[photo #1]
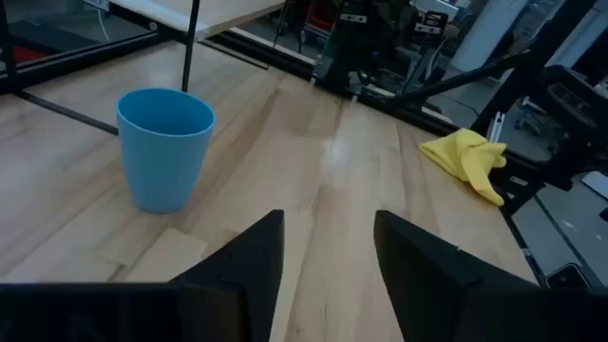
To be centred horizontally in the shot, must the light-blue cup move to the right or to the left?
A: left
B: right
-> B
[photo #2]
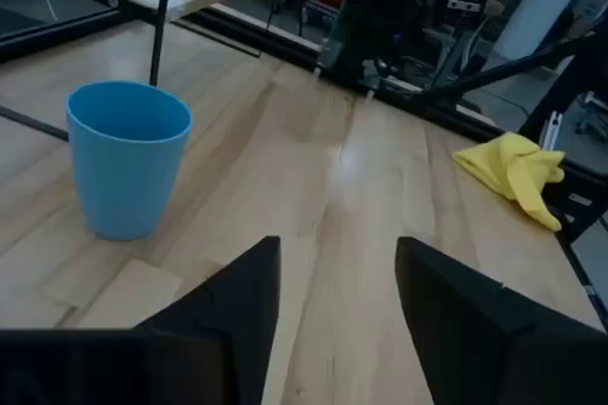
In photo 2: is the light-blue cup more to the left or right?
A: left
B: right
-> A
